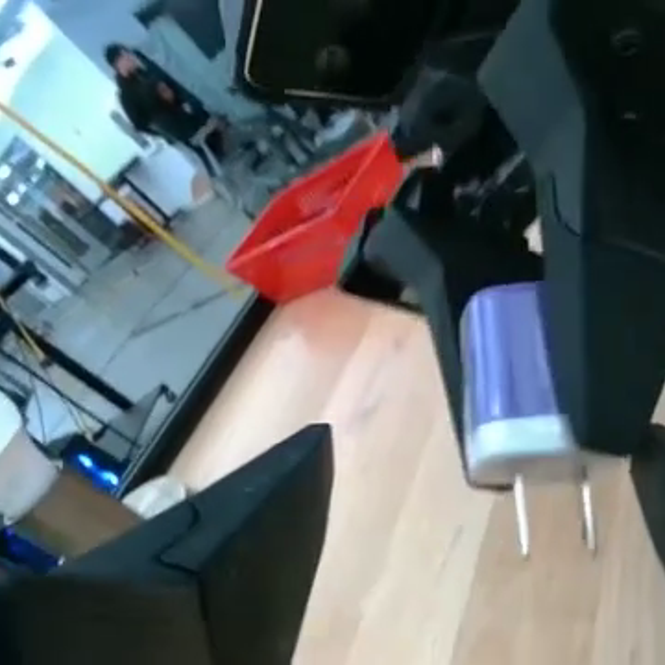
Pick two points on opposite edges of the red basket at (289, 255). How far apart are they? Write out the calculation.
Real size ~ 16.5 cm
Edges: (264, 295), (377, 133)
Size in the image = sqrt((377 - 264)**2 + (295 - 133)**2) = 198 px
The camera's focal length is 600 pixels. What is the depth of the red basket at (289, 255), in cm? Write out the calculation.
Depth = focal length * real size / size in the image = 600 * 16.5 / 198 = 50.0 cm
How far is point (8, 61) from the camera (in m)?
4.159
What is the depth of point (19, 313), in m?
2.694
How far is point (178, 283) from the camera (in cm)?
470.0
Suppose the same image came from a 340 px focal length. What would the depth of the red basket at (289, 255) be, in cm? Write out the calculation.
Depth = focal length * real size / size in the image = 340 * 16.5 / 198 = 28.3 cm
